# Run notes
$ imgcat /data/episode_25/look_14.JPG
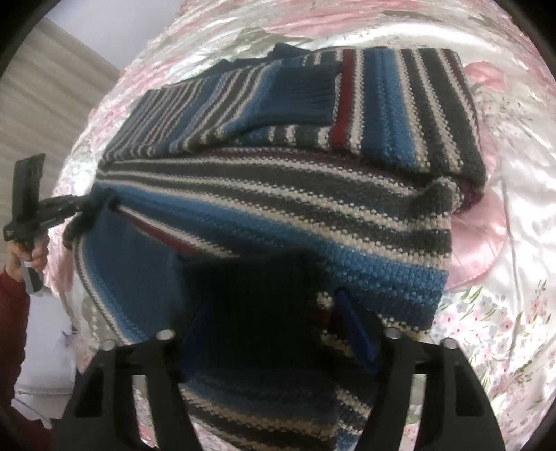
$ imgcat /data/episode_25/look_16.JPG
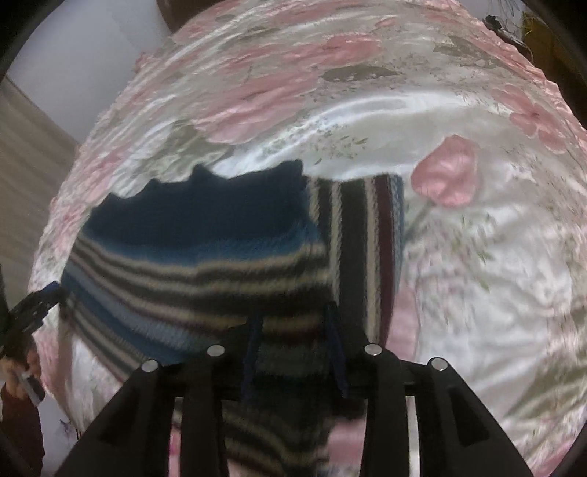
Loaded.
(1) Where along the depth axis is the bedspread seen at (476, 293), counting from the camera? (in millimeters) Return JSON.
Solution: {"value_mm": 117}
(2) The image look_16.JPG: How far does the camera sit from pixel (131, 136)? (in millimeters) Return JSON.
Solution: {"value_mm": 415}
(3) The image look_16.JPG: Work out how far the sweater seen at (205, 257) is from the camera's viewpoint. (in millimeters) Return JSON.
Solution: {"value_mm": 189}
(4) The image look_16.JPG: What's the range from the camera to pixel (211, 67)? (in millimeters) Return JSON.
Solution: {"value_mm": 433}
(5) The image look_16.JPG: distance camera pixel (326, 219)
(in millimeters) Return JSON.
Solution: {"value_mm": 162}
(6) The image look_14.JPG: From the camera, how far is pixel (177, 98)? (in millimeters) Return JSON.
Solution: {"value_mm": 264}
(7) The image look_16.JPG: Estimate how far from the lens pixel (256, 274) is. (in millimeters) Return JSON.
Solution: {"value_mm": 165}
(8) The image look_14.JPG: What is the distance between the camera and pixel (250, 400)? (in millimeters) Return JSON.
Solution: {"value_mm": 100}
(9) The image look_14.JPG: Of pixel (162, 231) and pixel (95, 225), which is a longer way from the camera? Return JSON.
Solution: {"value": "pixel (95, 225)"}
